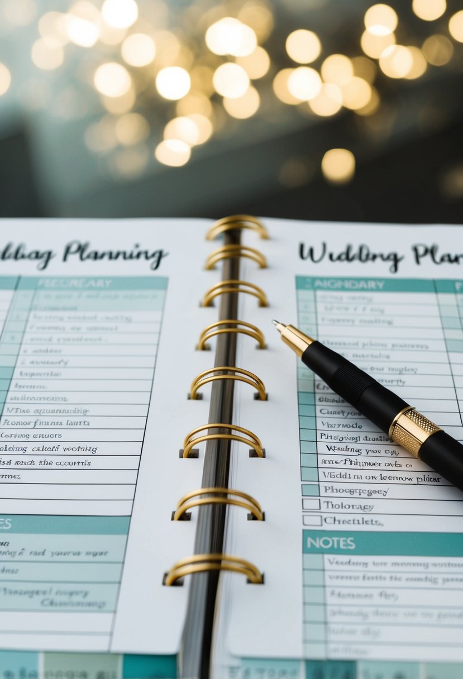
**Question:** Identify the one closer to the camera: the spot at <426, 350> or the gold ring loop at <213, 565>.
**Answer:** the gold ring loop at <213, 565>

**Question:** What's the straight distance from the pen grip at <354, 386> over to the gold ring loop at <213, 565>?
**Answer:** 7.4 centimetres

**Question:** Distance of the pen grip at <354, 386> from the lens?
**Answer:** 30.1 centimetres

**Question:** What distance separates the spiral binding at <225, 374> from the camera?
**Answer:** 30.4 centimetres

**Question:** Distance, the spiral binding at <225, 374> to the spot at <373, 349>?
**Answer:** 5.4 centimetres

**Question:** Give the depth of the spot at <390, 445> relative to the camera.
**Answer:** 29.9 centimetres

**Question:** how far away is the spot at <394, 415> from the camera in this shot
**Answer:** 29.3 centimetres

